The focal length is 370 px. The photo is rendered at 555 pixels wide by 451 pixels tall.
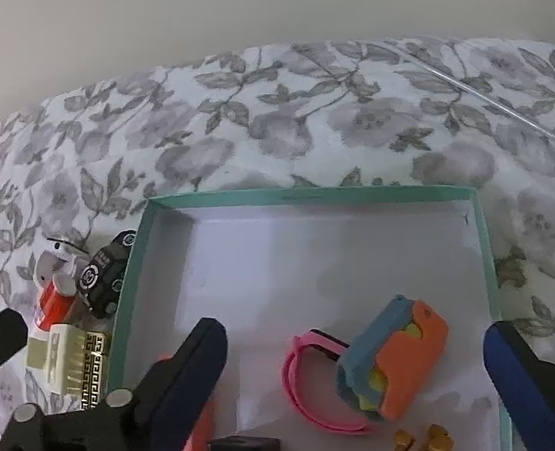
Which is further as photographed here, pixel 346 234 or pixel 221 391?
pixel 346 234

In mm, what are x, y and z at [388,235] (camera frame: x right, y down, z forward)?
(74, 7, 239)

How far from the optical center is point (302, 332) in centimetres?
22.2

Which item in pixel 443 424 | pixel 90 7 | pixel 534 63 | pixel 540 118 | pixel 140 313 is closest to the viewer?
pixel 443 424

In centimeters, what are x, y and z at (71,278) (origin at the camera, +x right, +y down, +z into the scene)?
(-16.0, 4.0, 25.1)

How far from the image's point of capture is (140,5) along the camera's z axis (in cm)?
34.9

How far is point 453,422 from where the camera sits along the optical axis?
0.173m

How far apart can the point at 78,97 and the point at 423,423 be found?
51.5 centimetres

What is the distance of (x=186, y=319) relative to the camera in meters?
0.243

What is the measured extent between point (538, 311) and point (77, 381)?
320mm

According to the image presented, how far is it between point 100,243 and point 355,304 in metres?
0.218

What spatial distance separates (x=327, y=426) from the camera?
17.9cm

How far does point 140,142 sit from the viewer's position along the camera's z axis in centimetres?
34.4

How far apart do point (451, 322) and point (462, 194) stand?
8.3 centimetres

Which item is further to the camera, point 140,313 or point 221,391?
point 140,313

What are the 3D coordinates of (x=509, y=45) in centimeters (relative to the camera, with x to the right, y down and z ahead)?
(25.0, -20.5, 31.7)

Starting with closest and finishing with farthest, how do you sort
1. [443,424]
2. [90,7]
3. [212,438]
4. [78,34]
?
[443,424] → [212,438] → [90,7] → [78,34]

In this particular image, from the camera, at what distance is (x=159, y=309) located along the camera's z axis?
9.86 inches

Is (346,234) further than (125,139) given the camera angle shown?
No

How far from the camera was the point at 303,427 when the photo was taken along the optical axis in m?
0.193

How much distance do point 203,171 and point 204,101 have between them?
9.3cm

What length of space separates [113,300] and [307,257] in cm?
15.1

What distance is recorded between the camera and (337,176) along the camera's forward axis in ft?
0.902
